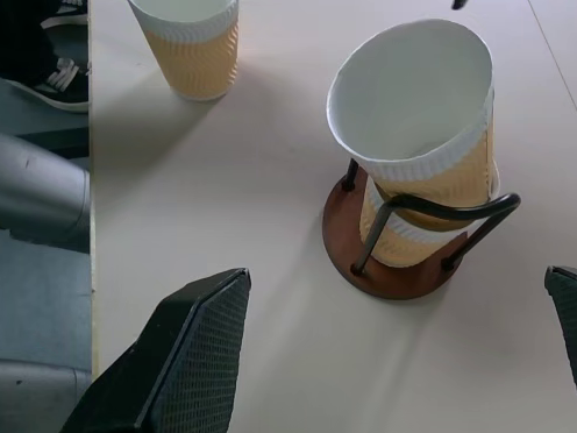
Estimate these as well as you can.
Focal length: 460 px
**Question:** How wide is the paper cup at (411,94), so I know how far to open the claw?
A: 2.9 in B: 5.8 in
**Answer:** A

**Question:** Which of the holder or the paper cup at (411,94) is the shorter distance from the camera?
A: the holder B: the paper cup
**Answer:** B

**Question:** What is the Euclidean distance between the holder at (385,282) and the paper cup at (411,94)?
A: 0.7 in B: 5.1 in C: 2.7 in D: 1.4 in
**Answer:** B

